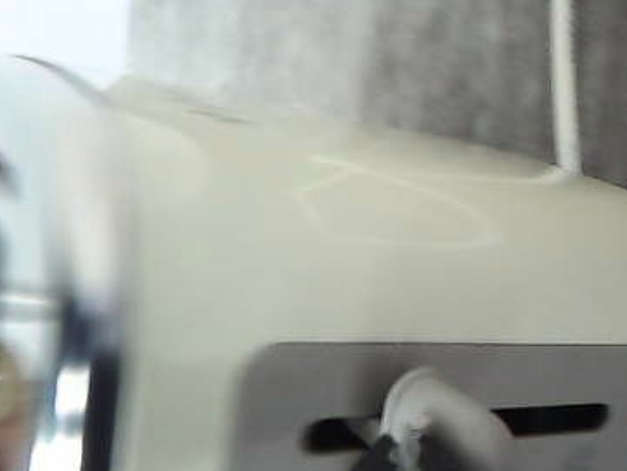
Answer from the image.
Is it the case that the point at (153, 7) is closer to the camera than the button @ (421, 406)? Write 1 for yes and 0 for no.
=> 0
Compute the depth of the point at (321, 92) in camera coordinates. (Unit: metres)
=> About 0.442 metres.
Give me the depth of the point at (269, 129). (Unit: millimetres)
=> Somewhere near 162 millimetres.
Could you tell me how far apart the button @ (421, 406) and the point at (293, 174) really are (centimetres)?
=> ~5.0 centimetres
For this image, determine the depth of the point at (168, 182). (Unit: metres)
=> Roughly 0.138 metres from the viewpoint.
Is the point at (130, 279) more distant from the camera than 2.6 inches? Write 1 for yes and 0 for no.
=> 1
